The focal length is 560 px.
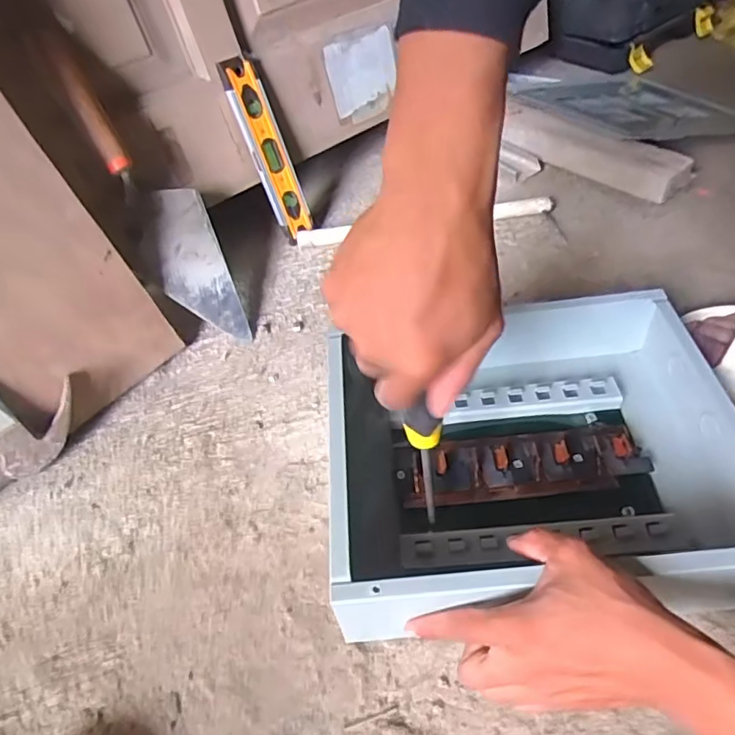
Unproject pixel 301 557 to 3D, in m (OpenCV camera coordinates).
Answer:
(-0.053, 0.153, 0.453)

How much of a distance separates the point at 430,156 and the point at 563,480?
1.021ft

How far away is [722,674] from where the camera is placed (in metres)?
0.276

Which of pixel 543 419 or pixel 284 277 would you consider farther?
pixel 284 277

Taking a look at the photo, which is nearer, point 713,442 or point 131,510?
point 713,442

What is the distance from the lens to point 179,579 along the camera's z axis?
1.471 ft

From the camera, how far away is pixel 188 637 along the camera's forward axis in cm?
42.0

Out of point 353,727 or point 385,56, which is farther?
point 385,56

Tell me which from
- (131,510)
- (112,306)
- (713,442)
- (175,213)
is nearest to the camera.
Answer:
(713,442)

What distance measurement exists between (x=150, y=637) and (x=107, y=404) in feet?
0.817

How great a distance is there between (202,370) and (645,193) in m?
0.578

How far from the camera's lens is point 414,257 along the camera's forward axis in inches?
9.95

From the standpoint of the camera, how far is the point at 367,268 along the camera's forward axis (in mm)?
263

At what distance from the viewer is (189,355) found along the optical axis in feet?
2.015

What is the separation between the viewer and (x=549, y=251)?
672 millimetres

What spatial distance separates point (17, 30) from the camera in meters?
0.514

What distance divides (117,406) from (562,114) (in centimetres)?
68.5

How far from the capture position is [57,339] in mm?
526

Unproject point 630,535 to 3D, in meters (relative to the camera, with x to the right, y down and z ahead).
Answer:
(0.194, 0.124, 0.416)

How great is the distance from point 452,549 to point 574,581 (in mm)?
116

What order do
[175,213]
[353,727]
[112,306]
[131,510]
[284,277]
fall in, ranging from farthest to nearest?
[284,277] → [175,213] → [112,306] → [131,510] → [353,727]

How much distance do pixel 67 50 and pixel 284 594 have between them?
0.538m

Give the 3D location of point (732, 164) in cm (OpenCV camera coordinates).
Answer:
(46.9, -26.0, 72.3)
